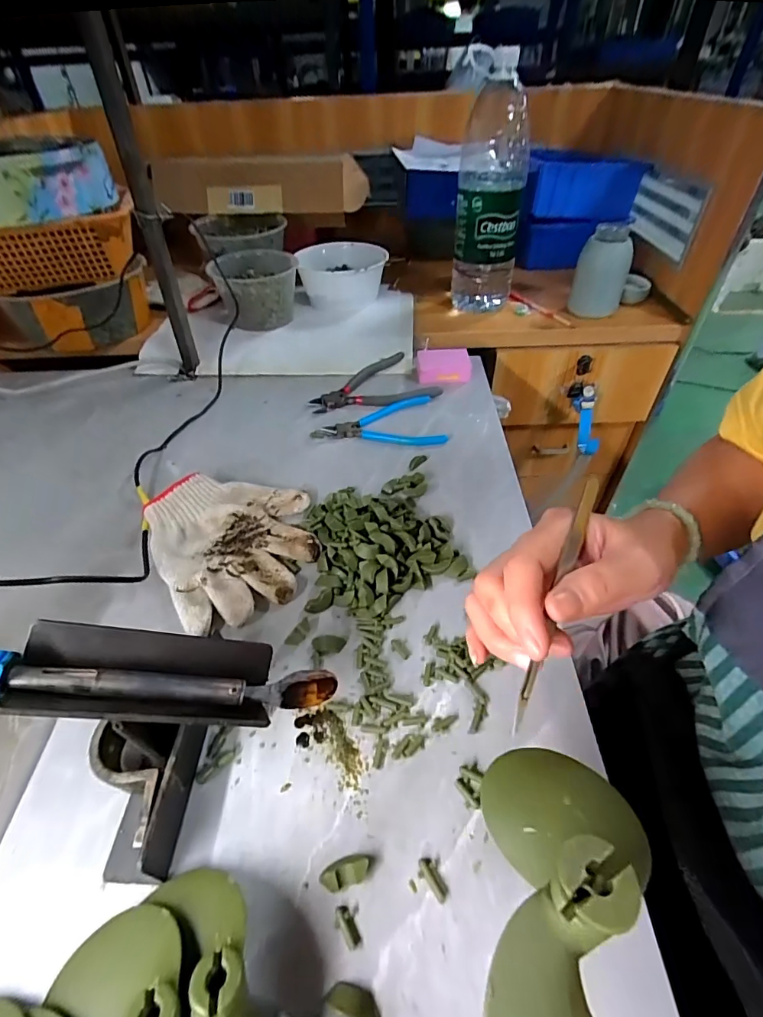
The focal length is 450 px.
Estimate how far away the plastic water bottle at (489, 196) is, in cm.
69.7
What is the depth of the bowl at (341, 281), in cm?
80.9
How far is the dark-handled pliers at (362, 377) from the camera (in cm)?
63.3
